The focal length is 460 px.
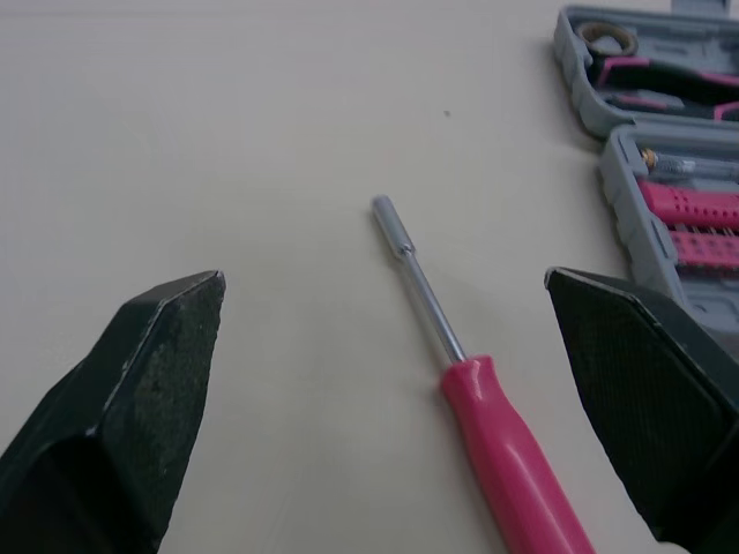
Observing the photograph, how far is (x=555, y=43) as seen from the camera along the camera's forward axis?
0.27 meters

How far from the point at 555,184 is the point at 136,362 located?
0.623 ft

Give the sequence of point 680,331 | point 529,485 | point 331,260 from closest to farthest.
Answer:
1. point 680,331
2. point 529,485
3. point 331,260

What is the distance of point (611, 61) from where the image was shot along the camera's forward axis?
0.798ft

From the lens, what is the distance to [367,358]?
149 millimetres

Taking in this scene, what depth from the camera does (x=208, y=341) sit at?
88 mm

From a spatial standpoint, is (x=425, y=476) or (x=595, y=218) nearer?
(x=425, y=476)

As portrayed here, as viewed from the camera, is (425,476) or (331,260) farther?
(331,260)

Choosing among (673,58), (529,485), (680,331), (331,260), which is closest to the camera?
(680,331)

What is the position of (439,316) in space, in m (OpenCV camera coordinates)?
(0.023, 0.014, 0.155)

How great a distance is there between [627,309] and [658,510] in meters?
0.03

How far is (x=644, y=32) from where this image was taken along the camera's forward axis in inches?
10.63

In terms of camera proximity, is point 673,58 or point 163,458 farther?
point 673,58

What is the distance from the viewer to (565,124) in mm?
230

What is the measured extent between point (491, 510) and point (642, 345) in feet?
0.26

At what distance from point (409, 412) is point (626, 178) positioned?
0.14 metres

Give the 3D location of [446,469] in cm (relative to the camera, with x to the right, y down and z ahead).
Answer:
(2.2, 5.5, 13.0)

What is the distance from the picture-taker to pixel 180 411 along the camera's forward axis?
0.240 feet

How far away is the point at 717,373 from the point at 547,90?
226 millimetres

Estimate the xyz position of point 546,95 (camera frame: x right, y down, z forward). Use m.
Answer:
(0.095, -0.098, 0.242)

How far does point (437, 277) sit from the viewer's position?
16.9 centimetres

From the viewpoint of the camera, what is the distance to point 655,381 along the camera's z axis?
0.07 m
